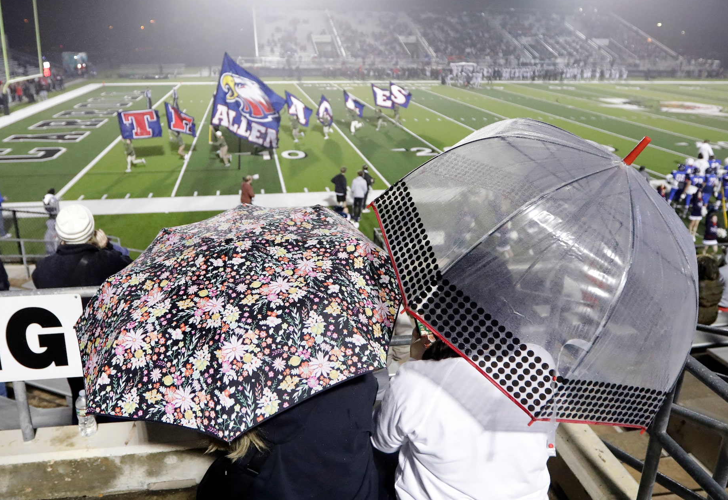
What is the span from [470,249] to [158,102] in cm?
3915

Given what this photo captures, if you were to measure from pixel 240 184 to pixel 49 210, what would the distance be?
252 inches

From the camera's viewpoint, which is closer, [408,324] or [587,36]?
[408,324]

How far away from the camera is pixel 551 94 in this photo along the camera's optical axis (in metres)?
40.9

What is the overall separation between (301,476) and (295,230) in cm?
84

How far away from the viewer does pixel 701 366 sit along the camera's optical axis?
209 cm

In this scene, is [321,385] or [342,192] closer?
[321,385]

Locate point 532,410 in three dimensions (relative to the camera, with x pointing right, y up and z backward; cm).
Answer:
(41, -38, -133)

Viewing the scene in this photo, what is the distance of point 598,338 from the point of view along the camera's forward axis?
138 centimetres

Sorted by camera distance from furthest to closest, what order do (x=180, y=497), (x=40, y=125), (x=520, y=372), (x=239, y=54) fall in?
(x=239, y=54) > (x=40, y=125) > (x=180, y=497) > (x=520, y=372)

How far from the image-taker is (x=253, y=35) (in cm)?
7398

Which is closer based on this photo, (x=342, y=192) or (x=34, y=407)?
(x=34, y=407)

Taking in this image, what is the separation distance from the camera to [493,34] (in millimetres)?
75068

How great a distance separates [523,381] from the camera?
1.35m

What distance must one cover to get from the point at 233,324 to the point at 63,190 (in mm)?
19284

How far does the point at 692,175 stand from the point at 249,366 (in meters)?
16.7

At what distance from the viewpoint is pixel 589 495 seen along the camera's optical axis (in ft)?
8.11

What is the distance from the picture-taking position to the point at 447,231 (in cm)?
156

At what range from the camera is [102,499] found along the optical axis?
8.92 ft

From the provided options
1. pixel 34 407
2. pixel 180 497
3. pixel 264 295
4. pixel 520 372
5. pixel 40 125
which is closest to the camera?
pixel 520 372

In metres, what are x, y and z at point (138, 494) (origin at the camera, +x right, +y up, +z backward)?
(-1.03, -1.13, -2.74)

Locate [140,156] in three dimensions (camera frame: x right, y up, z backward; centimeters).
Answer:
(-853, 365, -2240)

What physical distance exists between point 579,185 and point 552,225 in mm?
185
